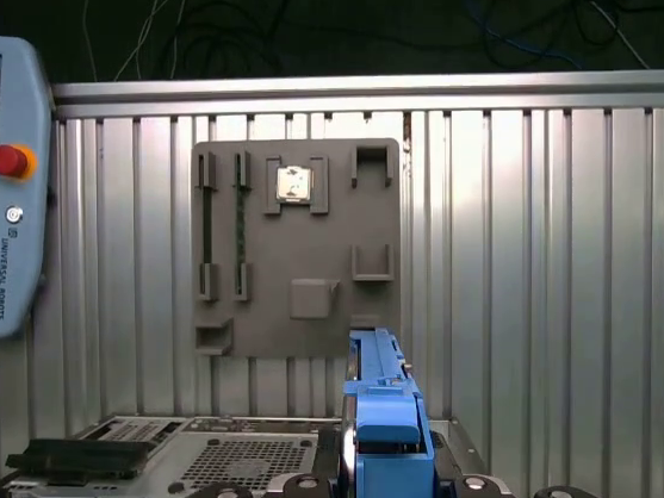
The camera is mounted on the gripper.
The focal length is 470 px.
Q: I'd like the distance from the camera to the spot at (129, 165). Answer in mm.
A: 498 mm.
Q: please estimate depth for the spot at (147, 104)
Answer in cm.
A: 49.9 cm.
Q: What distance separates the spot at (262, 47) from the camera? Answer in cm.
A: 135.6 cm.
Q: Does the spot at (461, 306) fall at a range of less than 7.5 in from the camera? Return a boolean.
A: False
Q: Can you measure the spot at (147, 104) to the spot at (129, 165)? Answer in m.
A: 0.066 m.
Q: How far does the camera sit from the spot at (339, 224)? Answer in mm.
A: 471 mm.
